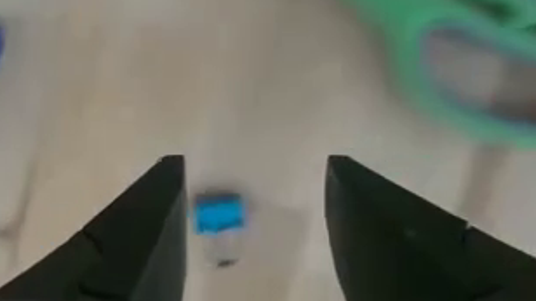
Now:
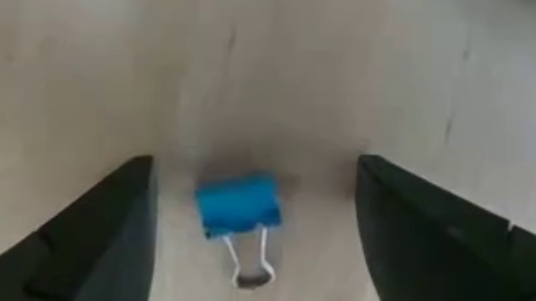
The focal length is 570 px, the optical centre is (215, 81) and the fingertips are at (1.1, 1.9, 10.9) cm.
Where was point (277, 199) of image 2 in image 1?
[244, 212]
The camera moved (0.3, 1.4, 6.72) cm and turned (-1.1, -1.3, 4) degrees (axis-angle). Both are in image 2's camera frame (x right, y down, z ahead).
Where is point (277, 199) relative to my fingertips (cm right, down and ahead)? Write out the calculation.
Match in image 1: (244, 212)
Lens distortion: small, but the parallax is too slight for a reliable depth
Estimated depth ≈ 11.0 cm
Right of the camera = (x − centre x) × depth ÷ focal length = (277 − 215) × 11.0 ÷ 570 = 1.2 cm
Down from the camera = (y − centre y) × depth ÷ focal length = (199 − 81) × 11.0 ÷ 570 = 2.3 cm
Offset = (right, down, depth) − fingertips = (1.2, 2.3, 11.0) − (1.1, 1.9, 10.9) = (0.1, 0.4, 0.1) cm
Would closing now pinch that exact spot? yes
